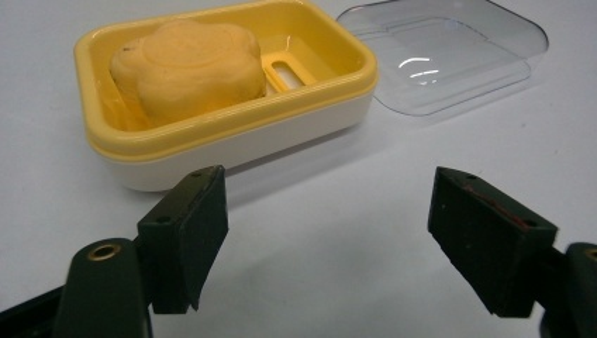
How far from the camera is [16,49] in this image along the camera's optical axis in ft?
0.642

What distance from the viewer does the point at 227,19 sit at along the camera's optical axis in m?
0.172

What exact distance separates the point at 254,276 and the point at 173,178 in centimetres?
5.1

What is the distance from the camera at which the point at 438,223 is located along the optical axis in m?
0.091

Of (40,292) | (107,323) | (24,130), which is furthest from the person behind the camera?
(24,130)

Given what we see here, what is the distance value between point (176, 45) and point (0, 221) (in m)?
0.100

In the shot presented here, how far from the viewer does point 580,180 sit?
6.06 inches

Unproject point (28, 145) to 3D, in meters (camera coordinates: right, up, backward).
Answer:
(-0.131, 0.011, -0.147)

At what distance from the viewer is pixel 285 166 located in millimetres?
148

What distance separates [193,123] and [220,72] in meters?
0.023

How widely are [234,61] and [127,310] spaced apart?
99mm

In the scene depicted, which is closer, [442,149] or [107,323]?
[107,323]

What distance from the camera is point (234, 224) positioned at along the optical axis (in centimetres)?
12.7

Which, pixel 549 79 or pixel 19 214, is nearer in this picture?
pixel 19 214

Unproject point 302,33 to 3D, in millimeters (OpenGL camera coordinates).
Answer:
(2, 83, -186)

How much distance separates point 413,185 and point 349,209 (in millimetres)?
35

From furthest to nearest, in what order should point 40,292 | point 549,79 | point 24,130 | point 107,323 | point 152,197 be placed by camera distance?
point 549,79 → point 24,130 → point 152,197 → point 40,292 → point 107,323

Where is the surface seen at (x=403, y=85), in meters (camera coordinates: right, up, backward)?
(0.067, 0.054, -0.196)

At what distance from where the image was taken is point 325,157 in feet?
0.503

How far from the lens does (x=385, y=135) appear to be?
166 mm

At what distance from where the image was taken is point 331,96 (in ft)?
0.438

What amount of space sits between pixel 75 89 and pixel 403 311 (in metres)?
0.204

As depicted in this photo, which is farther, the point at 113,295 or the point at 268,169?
the point at 268,169
